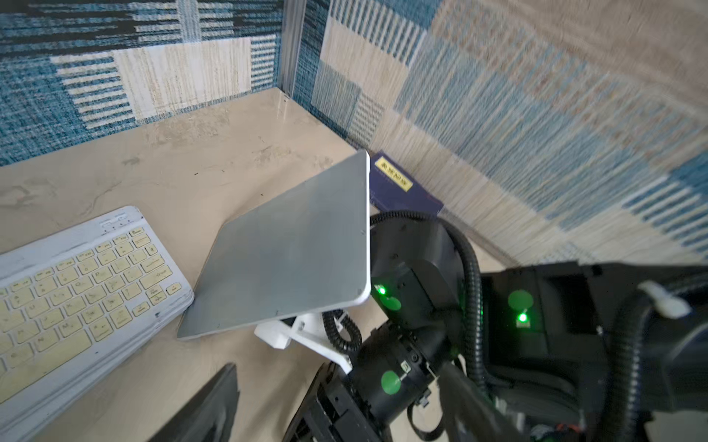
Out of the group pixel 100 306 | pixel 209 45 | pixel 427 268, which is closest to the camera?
pixel 427 268

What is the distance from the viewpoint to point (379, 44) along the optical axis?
469 millimetres

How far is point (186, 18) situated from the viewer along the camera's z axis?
409 mm

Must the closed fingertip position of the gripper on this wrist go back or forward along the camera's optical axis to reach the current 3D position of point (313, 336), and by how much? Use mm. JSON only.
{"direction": "forward", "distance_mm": 112}

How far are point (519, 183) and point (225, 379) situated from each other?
0.510 m

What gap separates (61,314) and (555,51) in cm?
63.5

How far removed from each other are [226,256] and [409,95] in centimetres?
41.7

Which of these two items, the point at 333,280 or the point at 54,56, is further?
the point at 54,56

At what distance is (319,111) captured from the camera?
62.0 centimetres

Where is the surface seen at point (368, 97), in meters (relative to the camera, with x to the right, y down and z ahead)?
(0.056, -0.234, 0.529)

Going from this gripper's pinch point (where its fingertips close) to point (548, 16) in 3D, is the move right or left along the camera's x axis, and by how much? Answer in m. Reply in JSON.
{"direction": "right", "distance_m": 0.265}

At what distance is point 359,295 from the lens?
0.492 ft

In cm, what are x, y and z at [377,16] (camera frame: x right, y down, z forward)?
(6.4, -33.8, 44.8)

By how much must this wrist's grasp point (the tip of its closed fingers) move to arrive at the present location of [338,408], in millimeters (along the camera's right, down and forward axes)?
(-3, 76, 77)

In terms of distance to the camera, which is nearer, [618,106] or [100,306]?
[100,306]

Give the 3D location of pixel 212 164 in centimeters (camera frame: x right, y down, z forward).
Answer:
(-21.3, -7.7, 40.6)

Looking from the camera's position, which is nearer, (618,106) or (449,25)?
(618,106)

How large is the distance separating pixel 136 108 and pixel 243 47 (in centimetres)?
23.2

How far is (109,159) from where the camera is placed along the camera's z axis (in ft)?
1.181

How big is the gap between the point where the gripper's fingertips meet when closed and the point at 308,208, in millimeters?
150

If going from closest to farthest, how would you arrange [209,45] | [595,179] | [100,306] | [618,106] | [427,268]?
[427,268]
[100,306]
[618,106]
[595,179]
[209,45]

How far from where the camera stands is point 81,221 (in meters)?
0.306

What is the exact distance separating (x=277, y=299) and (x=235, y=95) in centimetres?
50.0

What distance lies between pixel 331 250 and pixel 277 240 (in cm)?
7.9

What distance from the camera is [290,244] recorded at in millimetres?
222

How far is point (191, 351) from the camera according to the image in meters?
0.271

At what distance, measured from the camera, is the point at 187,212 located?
1.139ft
